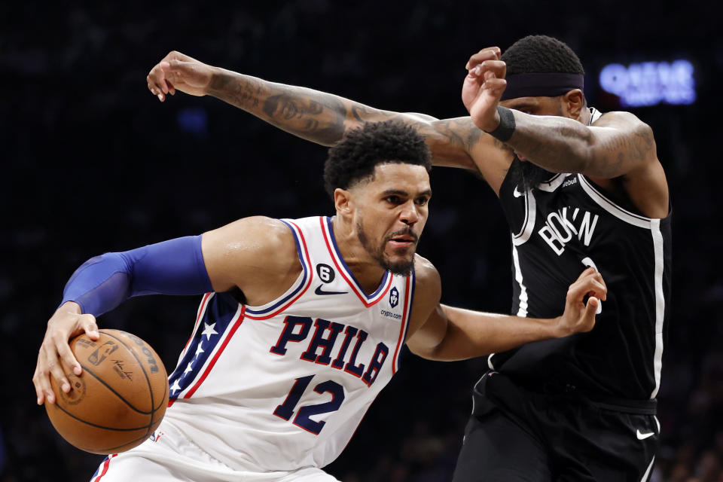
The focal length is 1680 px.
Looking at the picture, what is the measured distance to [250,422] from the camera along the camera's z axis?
5988mm

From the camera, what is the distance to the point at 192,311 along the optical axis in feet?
63.4

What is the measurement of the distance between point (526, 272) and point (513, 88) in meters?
0.78

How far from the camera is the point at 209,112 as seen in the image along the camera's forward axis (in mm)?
20516

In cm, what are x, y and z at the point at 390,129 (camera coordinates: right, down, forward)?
(11, -42, 634)

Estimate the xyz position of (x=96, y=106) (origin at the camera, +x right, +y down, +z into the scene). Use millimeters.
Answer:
(-3215, -1633, 20422)

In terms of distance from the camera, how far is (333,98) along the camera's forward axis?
7504 millimetres

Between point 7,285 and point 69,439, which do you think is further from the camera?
point 7,285

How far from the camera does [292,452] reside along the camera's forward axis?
604 cm

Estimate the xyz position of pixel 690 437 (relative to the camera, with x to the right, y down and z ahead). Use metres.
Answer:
(2.84, 1.70, 14.54)

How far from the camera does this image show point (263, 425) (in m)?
5.99

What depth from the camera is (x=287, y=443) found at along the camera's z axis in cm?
600

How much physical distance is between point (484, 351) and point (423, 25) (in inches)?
554

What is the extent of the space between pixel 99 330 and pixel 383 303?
1.46 metres

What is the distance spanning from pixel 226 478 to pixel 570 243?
159 cm

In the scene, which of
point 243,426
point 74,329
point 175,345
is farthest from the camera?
point 175,345

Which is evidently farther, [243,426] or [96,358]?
[243,426]

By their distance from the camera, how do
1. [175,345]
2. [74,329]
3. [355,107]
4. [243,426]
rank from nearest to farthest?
[74,329]
[243,426]
[355,107]
[175,345]

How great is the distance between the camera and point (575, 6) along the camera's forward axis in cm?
2006

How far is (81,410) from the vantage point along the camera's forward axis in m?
4.97

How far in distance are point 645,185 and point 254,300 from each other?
1.46 m

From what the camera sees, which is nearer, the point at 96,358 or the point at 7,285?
the point at 96,358

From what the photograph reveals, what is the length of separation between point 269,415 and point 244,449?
17cm
